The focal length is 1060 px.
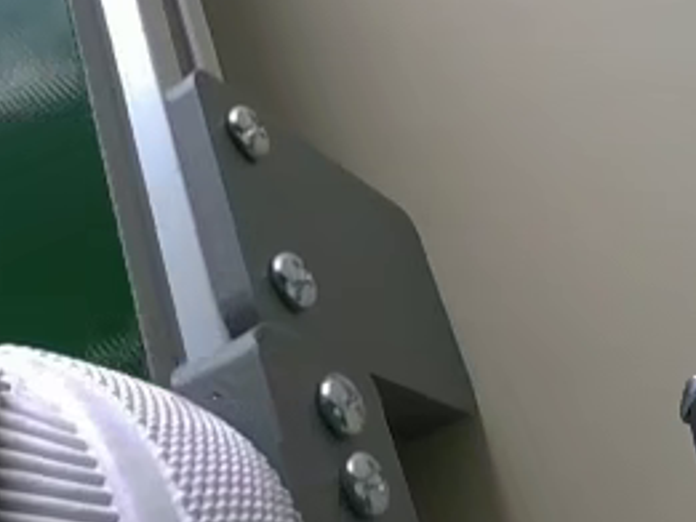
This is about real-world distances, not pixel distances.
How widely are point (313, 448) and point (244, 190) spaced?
36mm

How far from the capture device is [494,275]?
0.559 ft

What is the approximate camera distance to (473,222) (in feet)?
0.575

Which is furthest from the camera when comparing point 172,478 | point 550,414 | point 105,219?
point 550,414

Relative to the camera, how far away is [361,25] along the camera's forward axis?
20.0cm

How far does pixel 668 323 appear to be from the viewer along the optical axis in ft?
0.509

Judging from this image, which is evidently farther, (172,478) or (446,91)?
(446,91)

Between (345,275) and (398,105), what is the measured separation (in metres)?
0.058

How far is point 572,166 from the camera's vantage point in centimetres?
17.0

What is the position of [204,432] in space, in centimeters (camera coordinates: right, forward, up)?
(-1.4, 9.7, -1.6)

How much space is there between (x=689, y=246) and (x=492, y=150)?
37mm

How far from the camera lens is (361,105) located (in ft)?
0.635

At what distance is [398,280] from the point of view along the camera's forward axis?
0.522 ft

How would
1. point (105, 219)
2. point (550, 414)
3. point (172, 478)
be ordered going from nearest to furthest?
point (172, 478) < point (105, 219) < point (550, 414)

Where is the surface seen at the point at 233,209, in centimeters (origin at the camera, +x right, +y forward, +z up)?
(-1.3, 12.1, 0.6)

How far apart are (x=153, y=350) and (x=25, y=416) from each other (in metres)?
0.025

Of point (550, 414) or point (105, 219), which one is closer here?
point (105, 219)

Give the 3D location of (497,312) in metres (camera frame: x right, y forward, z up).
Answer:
(0.023, 0.168, -0.008)

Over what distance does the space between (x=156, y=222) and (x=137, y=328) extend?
0.014 metres

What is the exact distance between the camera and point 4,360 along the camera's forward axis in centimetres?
10.0

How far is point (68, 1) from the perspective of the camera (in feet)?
0.462

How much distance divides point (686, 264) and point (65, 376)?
97mm
